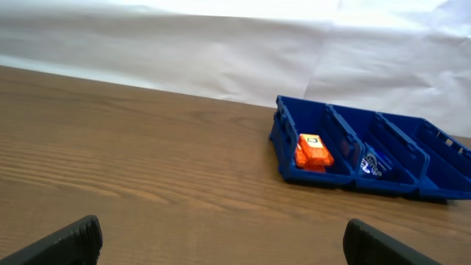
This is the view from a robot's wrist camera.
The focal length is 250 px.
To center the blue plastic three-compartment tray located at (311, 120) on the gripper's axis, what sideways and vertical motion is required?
right 158 millimetres, then down 110 millimetres
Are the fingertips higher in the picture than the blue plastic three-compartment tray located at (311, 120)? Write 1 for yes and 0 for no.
0
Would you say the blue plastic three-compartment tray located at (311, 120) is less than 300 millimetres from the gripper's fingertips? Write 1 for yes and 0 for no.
0
